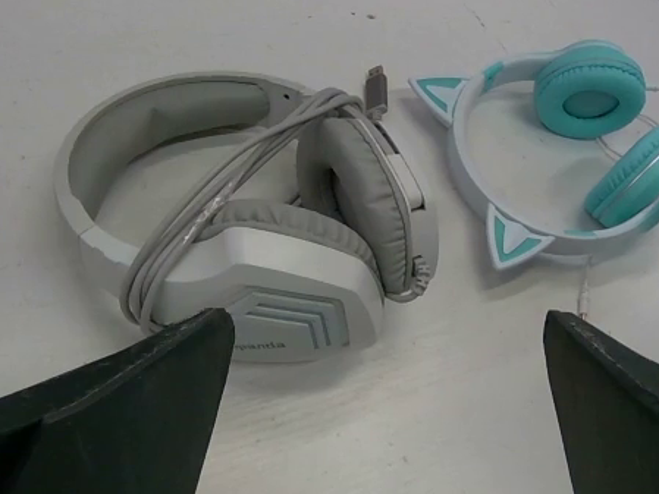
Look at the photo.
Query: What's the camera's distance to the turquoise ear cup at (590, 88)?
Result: The camera is 45.7 centimetres from the turquoise ear cup at (590, 88).
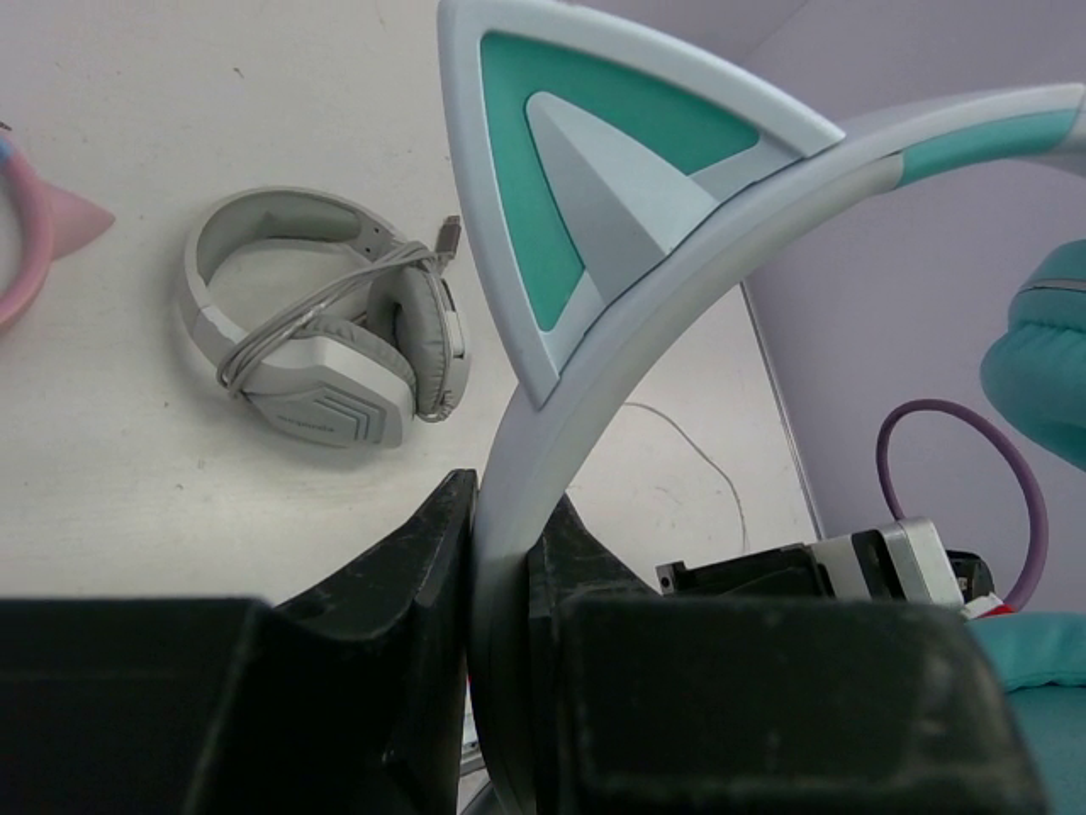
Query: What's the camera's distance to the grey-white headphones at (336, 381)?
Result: The camera is 41.2 centimetres from the grey-white headphones at (336, 381).
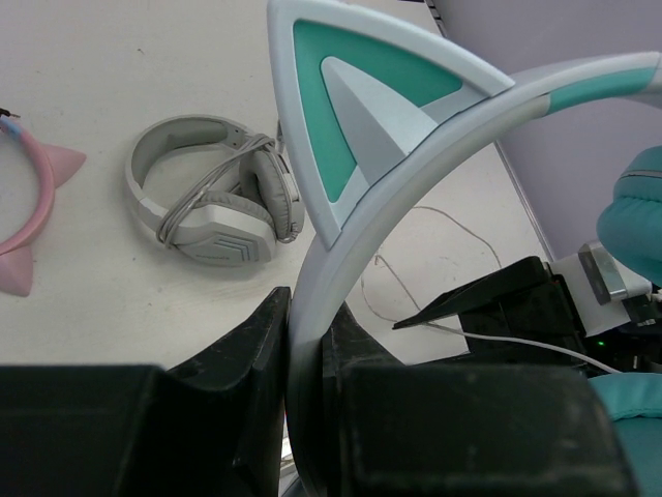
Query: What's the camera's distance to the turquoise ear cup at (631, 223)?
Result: The camera is 11.7 centimetres from the turquoise ear cup at (631, 223).
